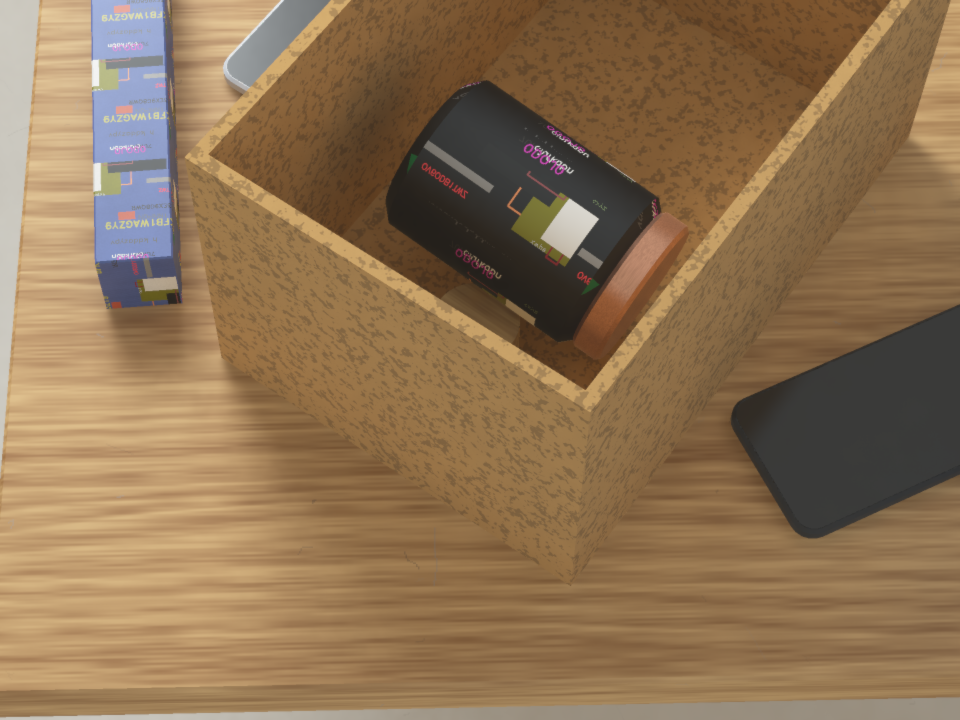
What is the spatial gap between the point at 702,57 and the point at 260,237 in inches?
12.43

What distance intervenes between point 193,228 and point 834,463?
1.079 ft

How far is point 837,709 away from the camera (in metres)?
1.647

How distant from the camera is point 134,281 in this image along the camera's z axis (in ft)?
3.540

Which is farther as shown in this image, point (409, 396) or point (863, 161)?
point (863, 161)

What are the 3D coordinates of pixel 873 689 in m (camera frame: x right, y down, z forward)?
(0.176, 0.147, 1.028)

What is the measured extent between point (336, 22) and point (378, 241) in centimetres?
16.3

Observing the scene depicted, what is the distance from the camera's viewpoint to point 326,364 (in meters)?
1.013

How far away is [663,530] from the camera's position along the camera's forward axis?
1.047 m

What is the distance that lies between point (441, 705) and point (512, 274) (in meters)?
0.196

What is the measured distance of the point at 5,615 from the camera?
102.4 cm

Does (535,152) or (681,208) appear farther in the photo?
(681,208)

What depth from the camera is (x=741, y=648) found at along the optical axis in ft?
3.346

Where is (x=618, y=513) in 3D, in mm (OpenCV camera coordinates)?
(62, 69, 1037)

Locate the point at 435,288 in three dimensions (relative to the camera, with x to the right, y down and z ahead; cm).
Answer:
(-2.1, -3.4, 110.3)

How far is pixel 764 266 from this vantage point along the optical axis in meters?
1.019

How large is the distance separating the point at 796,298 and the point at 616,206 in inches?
5.50

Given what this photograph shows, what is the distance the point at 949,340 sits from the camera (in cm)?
108.6

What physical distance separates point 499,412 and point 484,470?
0.205ft

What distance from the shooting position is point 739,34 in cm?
116.3
